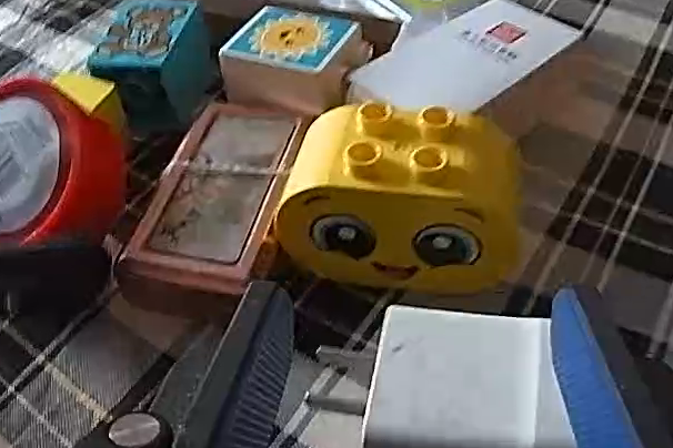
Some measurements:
If you read the photo like a line of English text, does the white charger come before or after the middle?
Options: before | after
after
After applying np.flipud to the image, which would appear higher, the yellow toy brick located at column 394, row 199 or the white charger?
Options: the yellow toy brick | the white charger
the white charger
To slip past the white charger without contact, should the gripper travel along the left or right part of the frame?
Options: right | left
left
